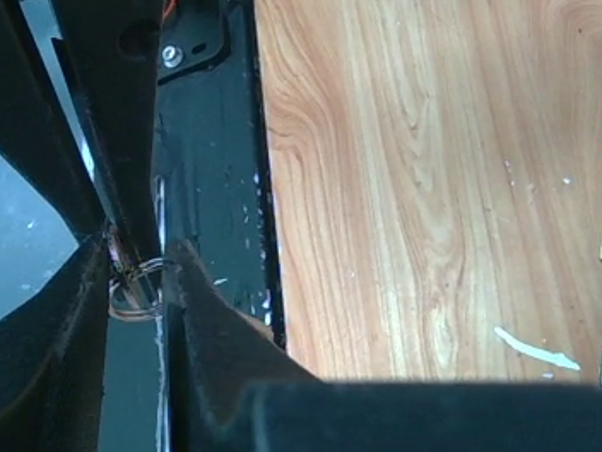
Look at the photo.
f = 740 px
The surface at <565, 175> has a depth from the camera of 33.9 centimetres.
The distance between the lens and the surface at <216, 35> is 44.8 centimetres.
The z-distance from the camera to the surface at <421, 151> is 37.2 centimetres.
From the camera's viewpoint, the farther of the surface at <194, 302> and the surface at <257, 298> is the surface at <257, 298>.
